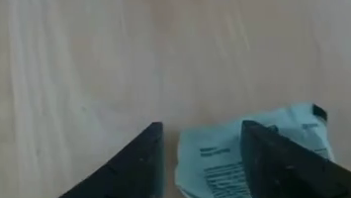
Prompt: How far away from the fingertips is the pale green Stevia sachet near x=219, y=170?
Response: The fingertips are 14 millimeters from the pale green Stevia sachet near x=219, y=170.

